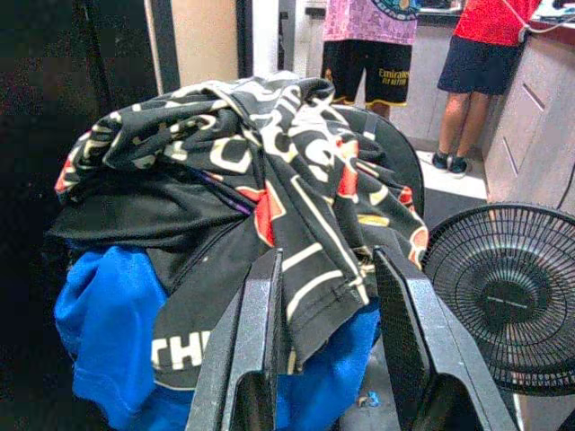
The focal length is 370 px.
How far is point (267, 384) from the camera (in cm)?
6.9
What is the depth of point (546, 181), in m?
1.044
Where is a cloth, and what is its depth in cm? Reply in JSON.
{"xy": [388, 21], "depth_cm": 126.5}
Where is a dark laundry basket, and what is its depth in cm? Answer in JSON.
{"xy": [499, 259], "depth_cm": 62.1}
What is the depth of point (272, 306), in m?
0.081
